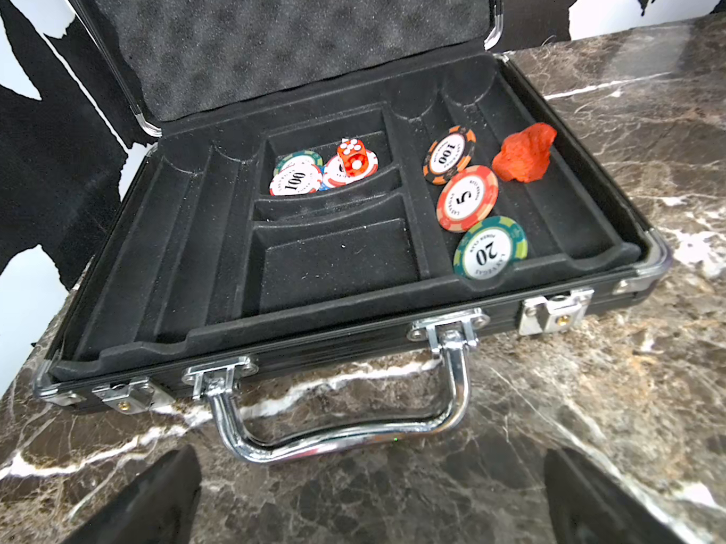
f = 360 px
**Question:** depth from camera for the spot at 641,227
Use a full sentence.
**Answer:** The distance from the camera to the spot at 641,227 comes out to 15.4 cm.

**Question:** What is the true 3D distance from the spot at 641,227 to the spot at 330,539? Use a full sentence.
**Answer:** Between the spot at 641,227 and the spot at 330,539, the distance is 17.8 cm.

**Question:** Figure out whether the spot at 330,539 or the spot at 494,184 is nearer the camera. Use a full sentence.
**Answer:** Looking at the spot at 494,184 and the spot at 330,539, the camera sits closer to the spot at 330,539.

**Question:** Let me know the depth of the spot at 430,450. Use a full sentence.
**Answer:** The spot at 430,450 has a depth from the camera of 15.4 cm.

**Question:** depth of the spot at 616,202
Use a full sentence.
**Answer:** Seen from the camera, the spot at 616,202 lies at a depth of 16.6 cm.

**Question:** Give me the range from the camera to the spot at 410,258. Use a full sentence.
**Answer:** The picture puts the spot at 410,258 at a depth of 20.1 cm.

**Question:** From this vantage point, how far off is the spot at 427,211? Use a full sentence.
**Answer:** The distance from the camera to the spot at 427,211 is 21.5 cm.

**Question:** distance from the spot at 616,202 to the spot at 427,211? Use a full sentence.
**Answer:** In the real scene, the spot at 616,202 and the spot at 427,211 are separated by 9.4 cm, point to point.

